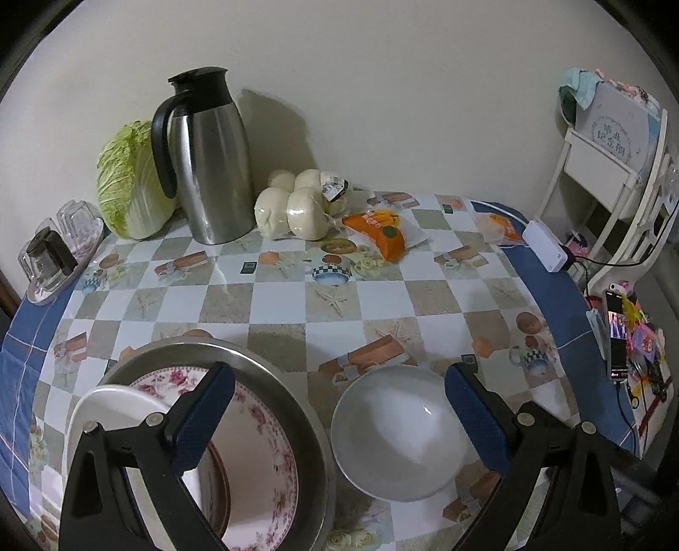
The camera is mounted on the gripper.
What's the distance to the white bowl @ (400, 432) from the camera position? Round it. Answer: About 21 centimeters.
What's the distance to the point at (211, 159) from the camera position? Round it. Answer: About 29 centimeters.
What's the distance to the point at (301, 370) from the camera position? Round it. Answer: About 26 centimeters.
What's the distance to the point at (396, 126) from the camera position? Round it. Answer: About 40 centimeters.
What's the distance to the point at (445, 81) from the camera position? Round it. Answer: About 32 centimeters.
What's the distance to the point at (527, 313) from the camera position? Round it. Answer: About 31 centimeters.
